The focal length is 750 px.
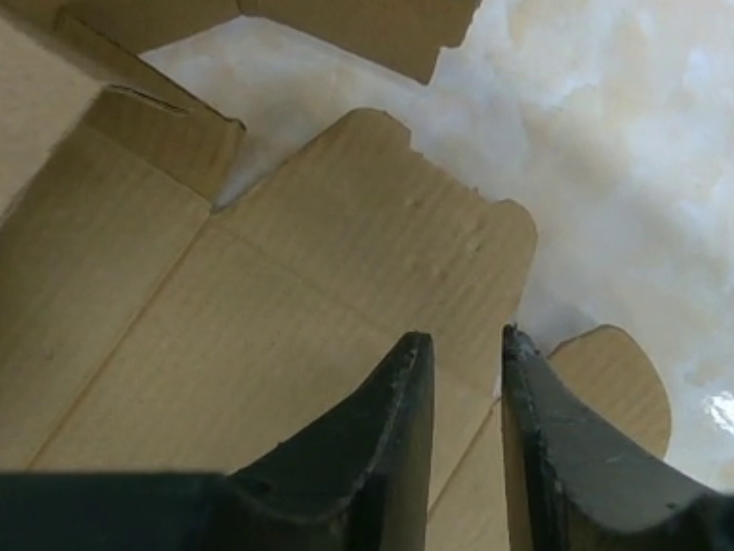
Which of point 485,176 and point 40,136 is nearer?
point 40,136

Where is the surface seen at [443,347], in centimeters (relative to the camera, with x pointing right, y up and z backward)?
(2.1, -1.9, -20.1)

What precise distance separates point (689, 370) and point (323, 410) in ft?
0.339

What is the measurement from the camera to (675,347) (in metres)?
0.205

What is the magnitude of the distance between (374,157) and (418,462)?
0.377 feet

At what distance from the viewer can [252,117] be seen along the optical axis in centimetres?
21.1

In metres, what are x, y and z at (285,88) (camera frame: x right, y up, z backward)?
(-0.023, 0.053, -0.212)

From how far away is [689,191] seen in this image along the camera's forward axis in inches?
8.29

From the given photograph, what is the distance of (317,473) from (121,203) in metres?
0.141

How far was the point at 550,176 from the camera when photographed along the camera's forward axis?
210 mm

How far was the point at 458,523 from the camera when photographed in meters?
0.196

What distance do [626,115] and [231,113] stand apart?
0.114m

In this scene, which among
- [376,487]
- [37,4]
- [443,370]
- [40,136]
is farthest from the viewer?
[443,370]

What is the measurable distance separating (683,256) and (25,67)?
0.174m

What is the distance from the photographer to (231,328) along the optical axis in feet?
0.663

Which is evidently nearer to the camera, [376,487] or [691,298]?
[376,487]

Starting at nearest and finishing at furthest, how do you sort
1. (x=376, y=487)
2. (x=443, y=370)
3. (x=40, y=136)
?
(x=376, y=487) → (x=40, y=136) → (x=443, y=370)

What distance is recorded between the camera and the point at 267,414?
0.199 m

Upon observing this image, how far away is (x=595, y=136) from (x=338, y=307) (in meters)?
0.090

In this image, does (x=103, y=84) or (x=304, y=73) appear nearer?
(x=103, y=84)

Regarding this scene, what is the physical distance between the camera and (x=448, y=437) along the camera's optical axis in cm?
19.9

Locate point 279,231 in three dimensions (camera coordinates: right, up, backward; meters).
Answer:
(-0.023, 0.012, -0.204)

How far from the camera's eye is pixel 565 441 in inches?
3.47
